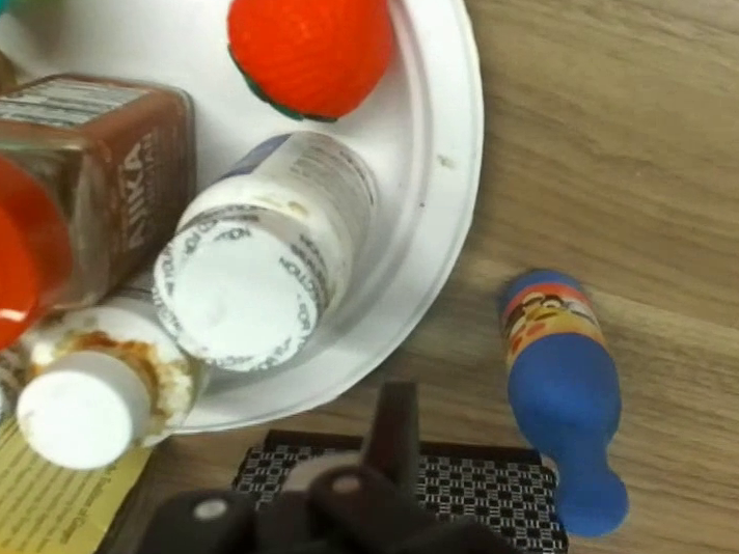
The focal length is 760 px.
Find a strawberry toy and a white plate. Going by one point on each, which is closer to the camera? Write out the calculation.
Strawberry toy: pixel (310, 35), depth ≈ 19.3 cm
White plate: pixel (449, 134), depth ≈ 23.2 cm
Depths: 19.3 < 23.2
Closer: strawberry toy
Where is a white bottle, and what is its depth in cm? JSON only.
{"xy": [237, 289], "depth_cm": 17.8}
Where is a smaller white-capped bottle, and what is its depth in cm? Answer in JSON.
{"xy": [84, 409], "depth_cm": 17.8}
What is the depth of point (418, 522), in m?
0.106
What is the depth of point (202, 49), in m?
0.236
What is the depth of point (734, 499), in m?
0.319
